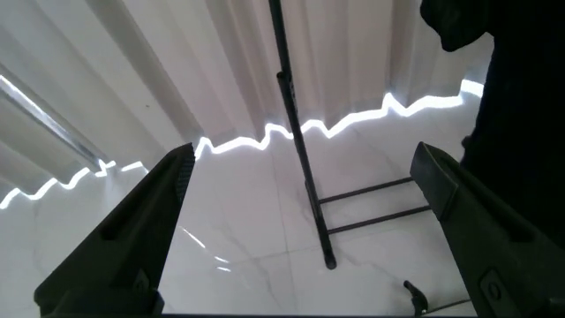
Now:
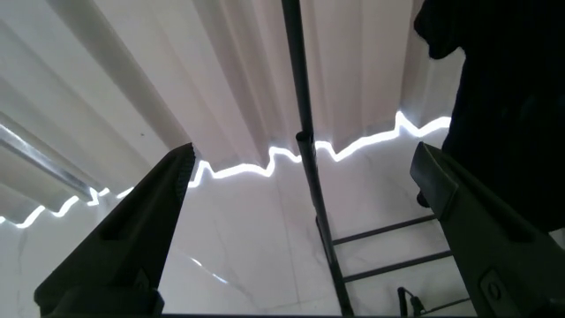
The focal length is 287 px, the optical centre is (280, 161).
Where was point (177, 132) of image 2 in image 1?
[179, 105]
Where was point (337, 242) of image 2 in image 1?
[323, 201]
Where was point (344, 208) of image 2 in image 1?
[332, 173]
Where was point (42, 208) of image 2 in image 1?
[54, 181]
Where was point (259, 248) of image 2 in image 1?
[254, 210]
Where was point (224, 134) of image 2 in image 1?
[222, 107]
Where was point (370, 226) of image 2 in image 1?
[354, 189]
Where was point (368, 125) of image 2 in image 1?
[356, 101]
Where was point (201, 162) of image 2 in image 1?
[202, 139]
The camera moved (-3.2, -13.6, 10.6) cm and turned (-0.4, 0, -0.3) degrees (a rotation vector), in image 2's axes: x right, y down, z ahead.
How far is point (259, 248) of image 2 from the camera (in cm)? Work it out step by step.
Match in image 1: (254, 210)
Lens distortion: small
Corrected for the turn = (254, 210) rotated by (0.4, 0, 0.3) degrees = (254, 208)
Parallax in y = 208 - 248 = -40 px
Pixels from centre = 208 - 161 = 47 px
Depth = (focal length * move down - pixels from centre * move ahead) / parallax = (287 * (-13.6) - 47 * 10.6) / (-40) = (-3903.2 - 498.2) / (-40) = -4401.4 / (-40) = 110.0 cm
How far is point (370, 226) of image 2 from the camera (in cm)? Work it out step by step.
Match in image 1: (354, 189)
Lens distortion: small
Corrected for the turn = (354, 189) rotated by (0.4, 0, 0.3) degrees = (354, 187)
Parallax in y = 187 - 226 = -39 px
Pixels from centre = 187 - 161 = 26 px
Depth = (focal length * move down - pixels from centre * move ahead) / parallax = (287 * (-13.6) - 26 * 10.6) / (-39) = (-3903.2 - 275.6) / (-39) = -4178.8 / (-39) = 107.1 cm
